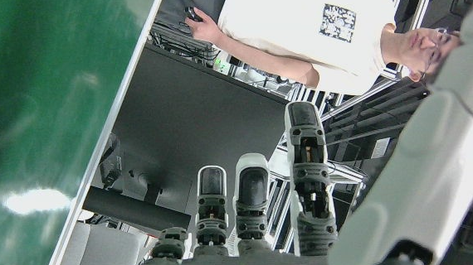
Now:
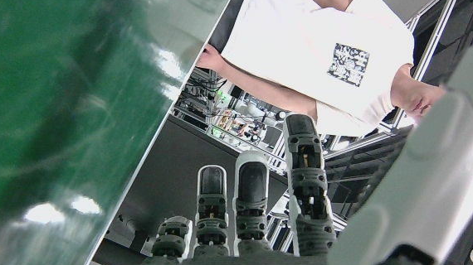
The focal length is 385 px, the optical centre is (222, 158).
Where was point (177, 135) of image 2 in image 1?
[176, 71]
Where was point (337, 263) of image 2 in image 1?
on the gripper
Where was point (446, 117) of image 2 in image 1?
moved
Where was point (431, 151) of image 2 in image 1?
moved
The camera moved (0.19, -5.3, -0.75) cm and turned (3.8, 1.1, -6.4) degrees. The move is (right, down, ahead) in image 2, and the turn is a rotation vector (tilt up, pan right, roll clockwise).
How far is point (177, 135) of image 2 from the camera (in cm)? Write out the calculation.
In image 1: (176, 71)
Lens distortion: small
Without the rotation = (176, 71) rotated by (-3.8, -1.1, 6.4) degrees = (178, 92)
Shift in y = 92 - 135 = -43 px
Pixels from centre = 92 - 158 = -66 px
Depth = (focal length * move down - pixels from centre * move ahead) / shift = (385 * (-5.3) - (-66) * (-0.75)) / (-43) = (-2040.5 - 49.5) / (-43) = -2090 / (-43) = 48.6 cm
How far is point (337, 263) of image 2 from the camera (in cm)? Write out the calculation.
In image 1: it moves with the camera, so can't triangulate
Depth: about 7.9 cm
